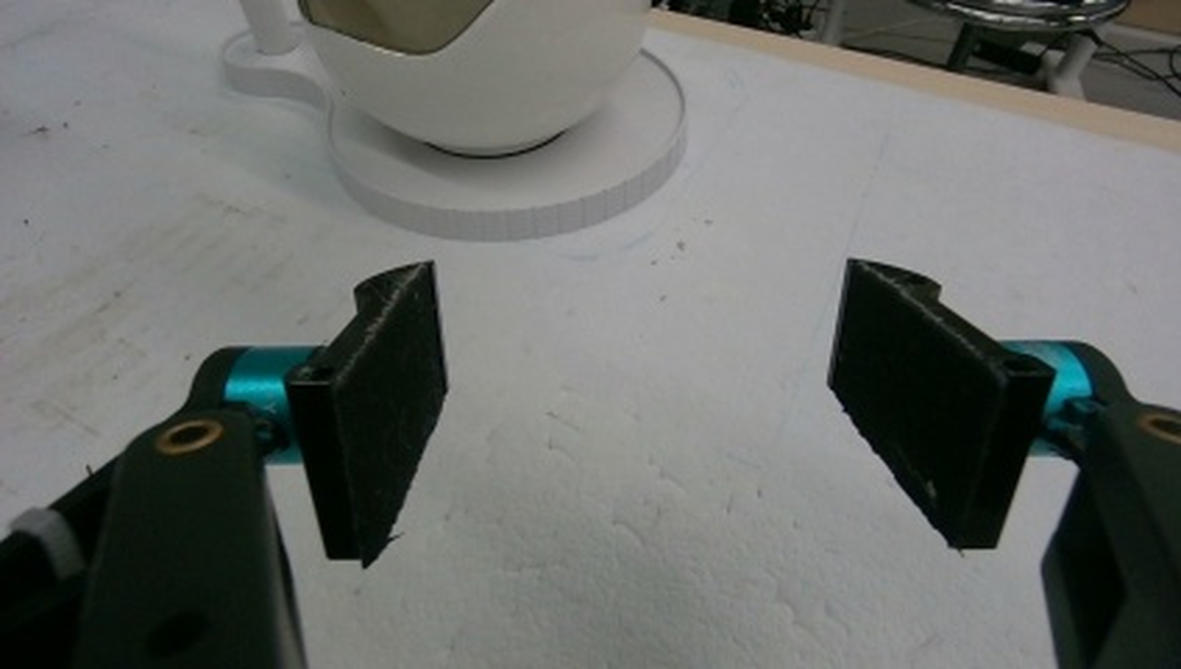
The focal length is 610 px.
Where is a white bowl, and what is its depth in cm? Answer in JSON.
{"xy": [486, 96], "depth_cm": 21.0}
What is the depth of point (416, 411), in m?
0.099
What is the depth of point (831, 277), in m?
0.226
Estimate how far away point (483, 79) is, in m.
0.203
